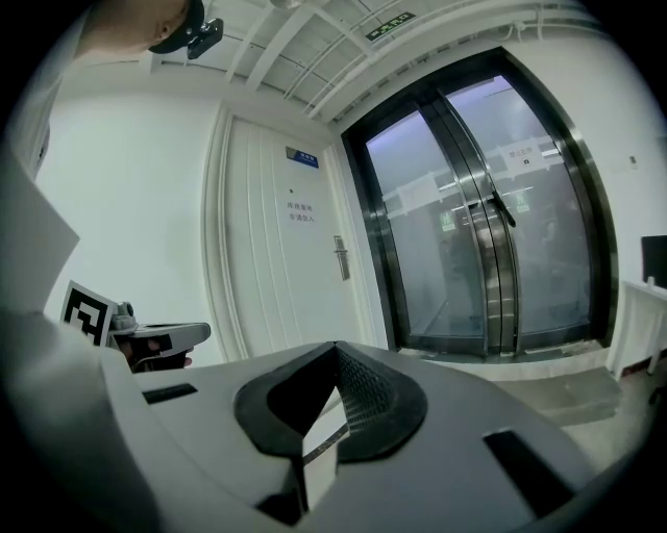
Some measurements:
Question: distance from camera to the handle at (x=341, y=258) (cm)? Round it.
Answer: 116

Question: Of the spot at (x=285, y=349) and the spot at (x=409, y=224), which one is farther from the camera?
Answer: spot at (x=409, y=224)

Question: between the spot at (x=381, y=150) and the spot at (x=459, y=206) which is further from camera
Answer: spot at (x=381, y=150)

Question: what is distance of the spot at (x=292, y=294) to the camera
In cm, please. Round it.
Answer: 84

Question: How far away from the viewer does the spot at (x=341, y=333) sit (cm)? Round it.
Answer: 102

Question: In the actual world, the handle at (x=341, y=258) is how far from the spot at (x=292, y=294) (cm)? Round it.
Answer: 47

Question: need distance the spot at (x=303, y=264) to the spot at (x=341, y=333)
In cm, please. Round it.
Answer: 53

